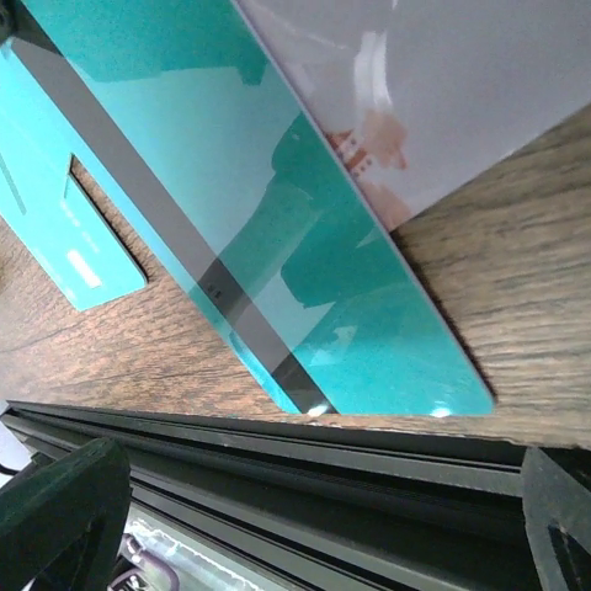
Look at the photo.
Checking: how far is the teal credit card @ x=16, y=159 from my camera right now? [millimetres]
Approx. 109 mm
what's the side-to-side gap from the fingers to the teal credit card @ x=16, y=159
[millimetres]
Left: 71 mm
